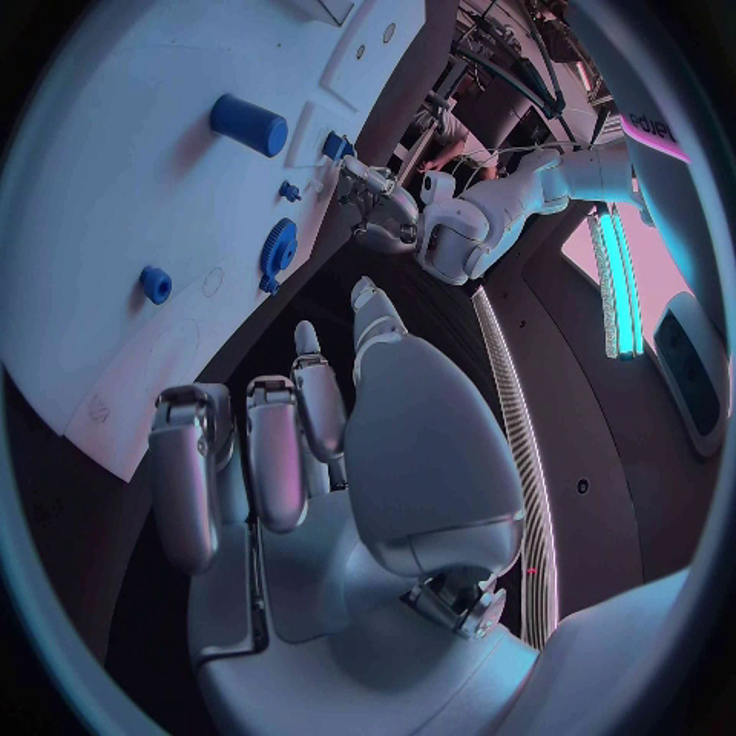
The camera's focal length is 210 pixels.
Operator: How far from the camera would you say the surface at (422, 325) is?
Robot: approx. 133.9 centimeters
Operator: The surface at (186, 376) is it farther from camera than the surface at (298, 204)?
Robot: no
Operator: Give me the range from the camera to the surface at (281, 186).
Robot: approx. 16.1 centimeters
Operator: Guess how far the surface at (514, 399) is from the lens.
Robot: approx. 156.7 centimeters
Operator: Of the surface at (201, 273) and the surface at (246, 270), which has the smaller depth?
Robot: the surface at (201, 273)
